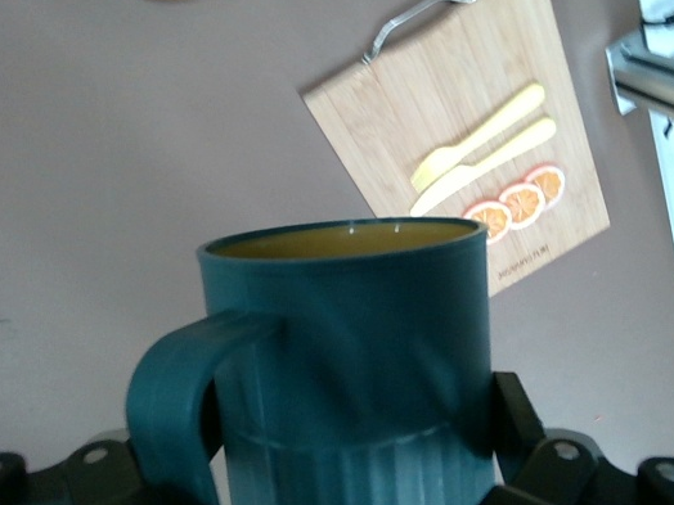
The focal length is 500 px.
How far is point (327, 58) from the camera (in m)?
0.436
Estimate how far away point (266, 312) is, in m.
0.102
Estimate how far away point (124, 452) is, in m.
0.107
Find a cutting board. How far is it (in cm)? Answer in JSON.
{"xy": [385, 112], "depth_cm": 45.9}
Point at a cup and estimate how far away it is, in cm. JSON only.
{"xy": [338, 347], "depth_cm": 10.1}
